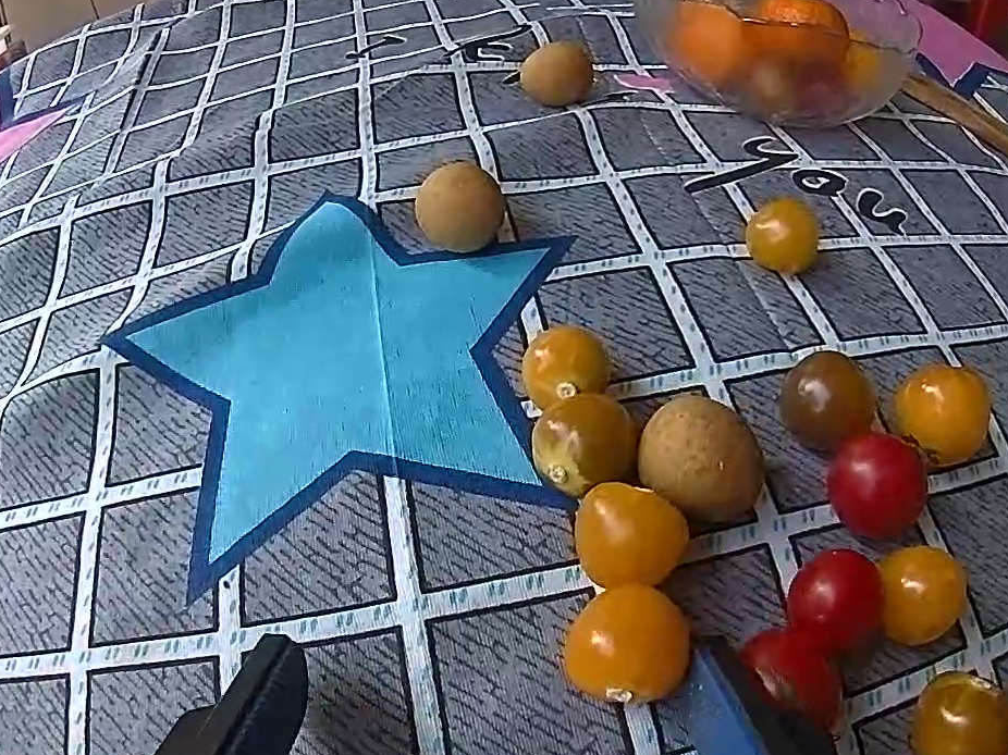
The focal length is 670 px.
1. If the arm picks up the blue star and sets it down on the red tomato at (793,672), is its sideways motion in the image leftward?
no
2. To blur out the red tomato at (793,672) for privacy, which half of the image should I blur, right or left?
right
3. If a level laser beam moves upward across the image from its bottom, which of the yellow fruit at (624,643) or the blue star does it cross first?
the yellow fruit
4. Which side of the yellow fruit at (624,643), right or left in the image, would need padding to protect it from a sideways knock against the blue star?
left
